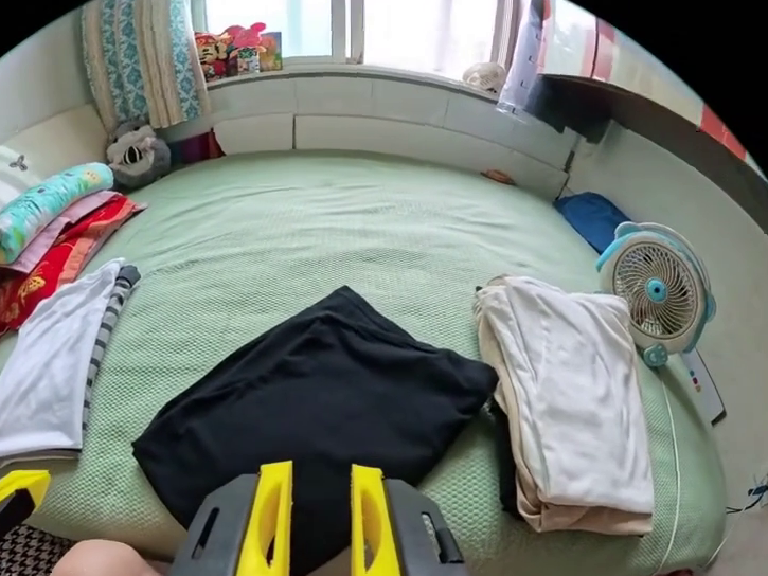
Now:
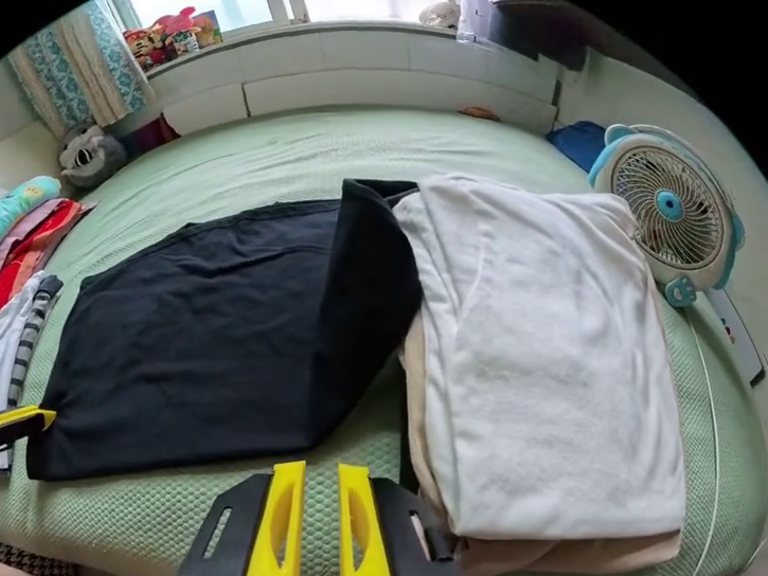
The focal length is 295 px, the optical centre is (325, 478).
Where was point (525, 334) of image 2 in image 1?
[569, 395]
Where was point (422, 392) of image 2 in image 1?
[517, 423]
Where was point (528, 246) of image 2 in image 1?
[568, 338]
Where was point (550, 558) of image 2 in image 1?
[584, 519]
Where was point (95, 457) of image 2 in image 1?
[223, 446]
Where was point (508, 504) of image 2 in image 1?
[569, 484]
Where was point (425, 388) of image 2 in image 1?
[519, 421]
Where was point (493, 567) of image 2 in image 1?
[560, 520]
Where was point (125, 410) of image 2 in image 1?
[257, 407]
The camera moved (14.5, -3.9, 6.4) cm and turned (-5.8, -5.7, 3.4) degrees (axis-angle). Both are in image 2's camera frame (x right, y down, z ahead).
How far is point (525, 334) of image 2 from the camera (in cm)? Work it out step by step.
Match in image 1: (569, 395)
Lens distortion: too large to triangulate
Depth ≈ 12.5 cm
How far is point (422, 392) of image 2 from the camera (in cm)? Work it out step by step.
Match in image 1: (517, 423)
Lens distortion: too large to triangulate
Depth ≈ 14.9 cm
